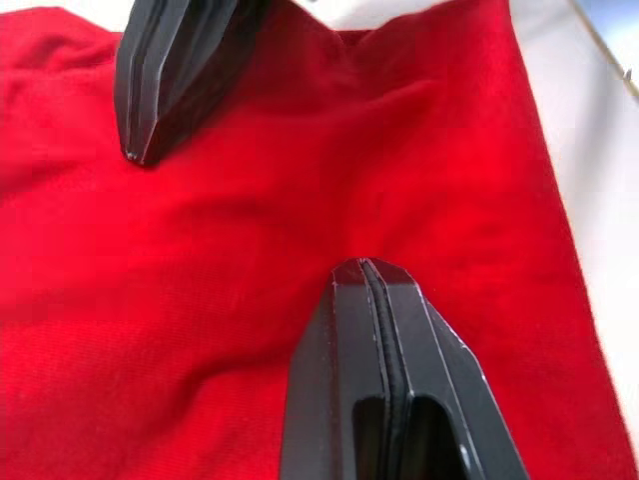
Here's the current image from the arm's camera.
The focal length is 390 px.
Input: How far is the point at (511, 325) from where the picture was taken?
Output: ~3.5 inches
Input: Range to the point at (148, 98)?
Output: ~4.0 inches
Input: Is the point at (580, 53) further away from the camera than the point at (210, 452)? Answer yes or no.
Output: yes
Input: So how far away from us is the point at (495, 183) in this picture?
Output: ~4.3 inches
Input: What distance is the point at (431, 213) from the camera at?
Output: ~4.2 inches
